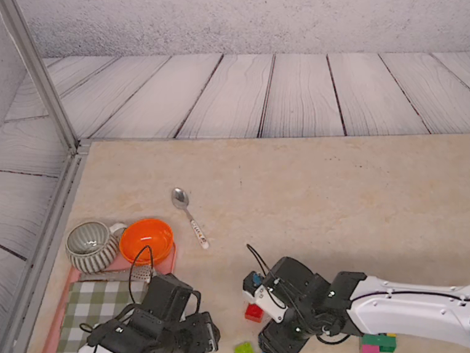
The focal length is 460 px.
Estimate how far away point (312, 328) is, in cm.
71.8
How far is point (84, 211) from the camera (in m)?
1.099
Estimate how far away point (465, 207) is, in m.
1.098
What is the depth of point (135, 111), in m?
1.201
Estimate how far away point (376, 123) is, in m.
1.244
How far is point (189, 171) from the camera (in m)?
1.183
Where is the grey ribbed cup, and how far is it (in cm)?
(92, 247), 101.8 cm
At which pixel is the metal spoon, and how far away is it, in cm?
(179, 196), 109.5 cm
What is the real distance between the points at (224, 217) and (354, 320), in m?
0.523
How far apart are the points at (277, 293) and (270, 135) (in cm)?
63.6
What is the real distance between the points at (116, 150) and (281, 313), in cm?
69.0
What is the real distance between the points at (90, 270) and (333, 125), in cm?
69.4
